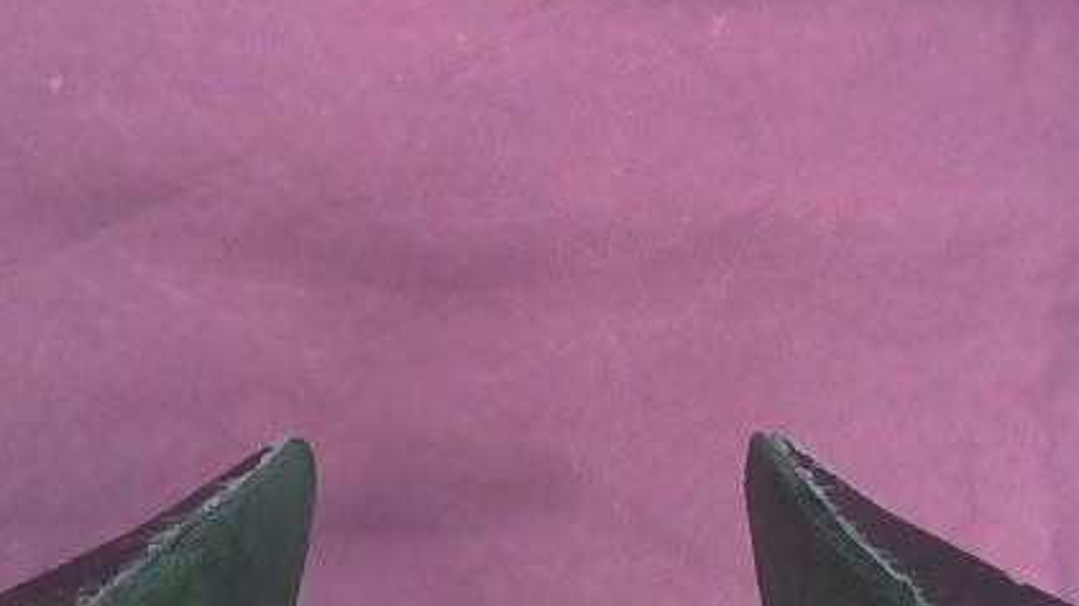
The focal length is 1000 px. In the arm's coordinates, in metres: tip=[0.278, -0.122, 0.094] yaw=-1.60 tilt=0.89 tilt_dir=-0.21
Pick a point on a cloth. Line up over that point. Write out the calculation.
Cloth: at (522, 85)
Where the gripper would land: (466, 404)
Gap right in the picture ~ 0.012 m
Gap up in the picture ~ 0.073 m
Picture right, in the arm's axes = (cos(yaw), sin(yaw)) = (cos(-1.60), sin(-1.60)) = (-0.029, -1.000)
Picture up, in the arm's axes = (-sin(yaw), cos(yaw)) = (1.000, -0.029)
Move = gap right * picture right + gap up * picture up = 0.012 * (-0.029, -1.000) + 0.073 * (1.000, -0.029) = (0.073, -0.014) m
New position = tip + move = (0.278, -0.122) + (0.073, -0.014) = (0.351, -0.136) m
Length of the move = sqrt(0.073**2 + (-0.014)**2) = 0.074 m
Already lined up (within 0.02 m)? 0.074 >= 0.02, so no
